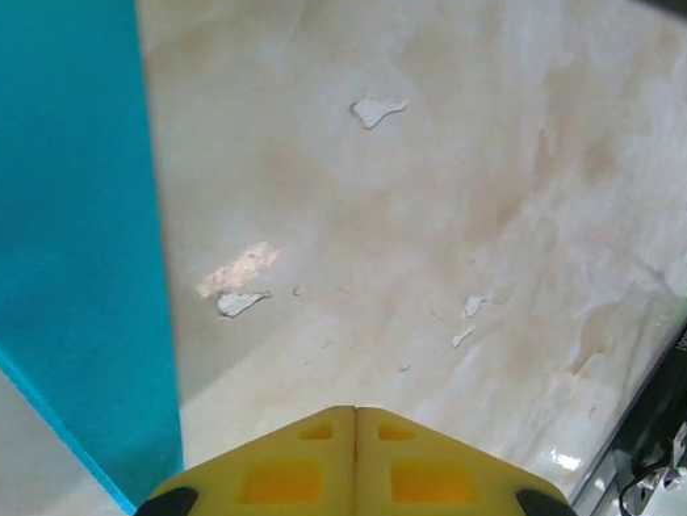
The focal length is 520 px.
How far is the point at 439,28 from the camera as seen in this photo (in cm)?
12.5

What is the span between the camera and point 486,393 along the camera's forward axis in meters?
0.177

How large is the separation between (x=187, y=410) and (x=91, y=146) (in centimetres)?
5.4

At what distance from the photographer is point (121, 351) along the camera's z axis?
9.2cm

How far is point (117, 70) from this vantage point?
3.17 inches

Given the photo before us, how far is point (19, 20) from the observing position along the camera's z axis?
0.232ft

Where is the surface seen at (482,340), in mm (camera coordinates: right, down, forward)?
(45, 27, 168)

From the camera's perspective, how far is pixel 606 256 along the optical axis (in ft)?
0.711

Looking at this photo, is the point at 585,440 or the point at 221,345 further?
the point at 585,440

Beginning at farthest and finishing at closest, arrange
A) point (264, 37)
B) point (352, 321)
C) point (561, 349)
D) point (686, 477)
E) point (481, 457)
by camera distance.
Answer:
point (686, 477) > point (561, 349) > point (352, 321) > point (264, 37) > point (481, 457)

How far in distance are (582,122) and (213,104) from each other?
0.141 metres

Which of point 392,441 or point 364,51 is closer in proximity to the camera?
point 392,441

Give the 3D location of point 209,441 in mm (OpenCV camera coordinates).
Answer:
(-28, 38, 109)

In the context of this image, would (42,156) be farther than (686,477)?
No

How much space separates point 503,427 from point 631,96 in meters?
0.139

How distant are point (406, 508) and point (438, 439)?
0.062 ft

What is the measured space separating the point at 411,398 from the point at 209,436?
0.209ft

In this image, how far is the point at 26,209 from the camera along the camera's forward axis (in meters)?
0.077

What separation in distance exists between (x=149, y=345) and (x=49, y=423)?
0.065 feet

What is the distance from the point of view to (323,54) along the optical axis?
0.347 feet

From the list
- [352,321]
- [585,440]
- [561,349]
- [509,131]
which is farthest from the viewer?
[585,440]

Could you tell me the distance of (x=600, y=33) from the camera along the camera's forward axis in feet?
0.575

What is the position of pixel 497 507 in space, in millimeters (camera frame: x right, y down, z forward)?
(18, 29, 61)
